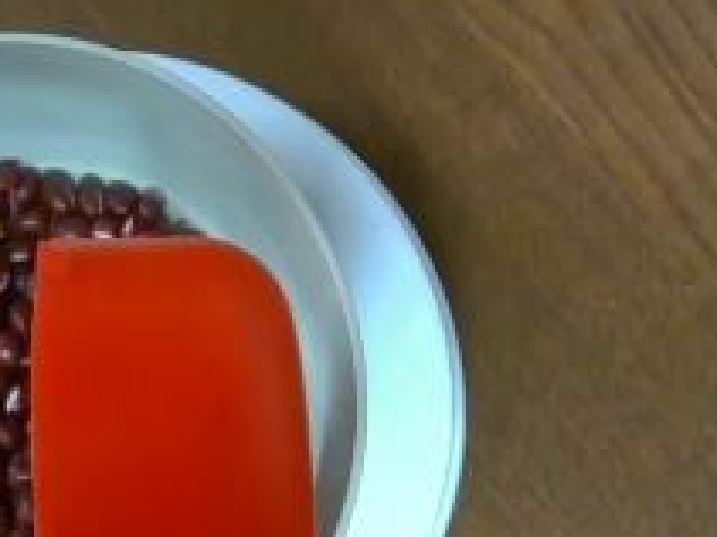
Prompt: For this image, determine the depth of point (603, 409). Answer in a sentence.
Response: By my estimate, point (603, 409) is 10.2 inches from the camera.

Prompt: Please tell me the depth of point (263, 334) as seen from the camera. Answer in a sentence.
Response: Point (263, 334) sits 4.6 inches from the camera.

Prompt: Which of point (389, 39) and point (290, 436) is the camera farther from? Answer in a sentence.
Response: Of the two, point (389, 39) and point (290, 436), the farther is point (389, 39).

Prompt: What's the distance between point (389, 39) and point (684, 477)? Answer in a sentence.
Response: Point (684, 477) lies at a distance from point (389, 39) of about 4.5 inches.

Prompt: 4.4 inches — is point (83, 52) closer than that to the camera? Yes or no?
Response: No.

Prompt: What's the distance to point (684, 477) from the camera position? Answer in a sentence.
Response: The camera is separated from point (684, 477) by 10.1 inches.

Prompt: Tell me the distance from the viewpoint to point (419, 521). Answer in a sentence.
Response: In this image, the depth of point (419, 521) is roughly 8.5 inches.

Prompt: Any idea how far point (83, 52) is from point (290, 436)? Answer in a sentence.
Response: Taking depth into account, point (83, 52) and point (290, 436) are 3.5 inches apart.

